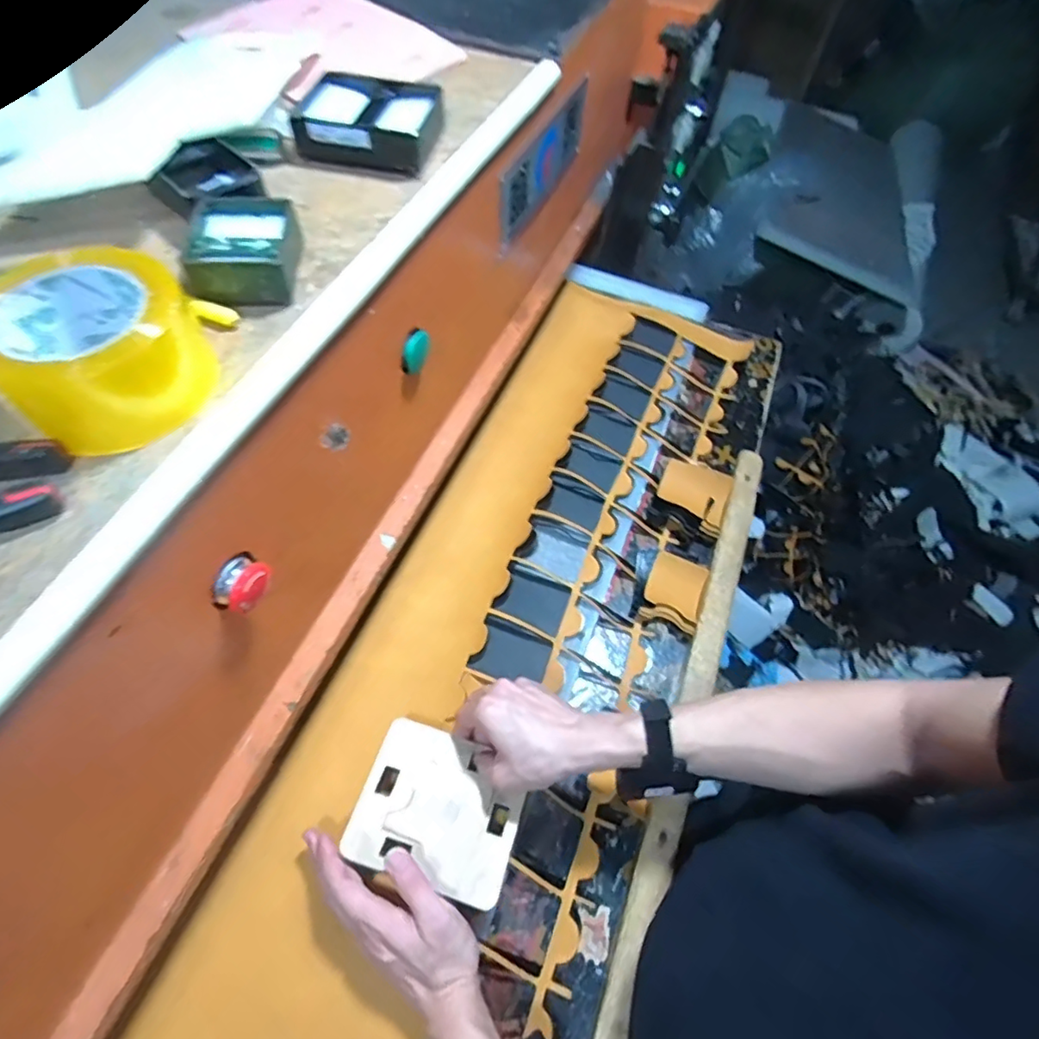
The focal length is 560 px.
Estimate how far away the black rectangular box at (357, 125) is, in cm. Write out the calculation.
Edge pixels: (291, 115), (440, 133)
Physical span: about 13.2 cm
Span in the image = sqrt((440 - 291)^2 + (133 - 115)^2) = 150 px
Depth = focal length * physical span / span in the image = 560 * 13.2 / 150 = 49.3 cm
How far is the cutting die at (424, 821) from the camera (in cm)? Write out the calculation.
Edge pixels: (363, 786), (514, 843)
Physical span: about 14.8 cm
Span in the image = sqrt((514 - 363)^2 + (843 - 786)^2) = 161 px
Depth = focal length * physical span / span in the image = 560 * 14.8 / 161 = 51.5 cm
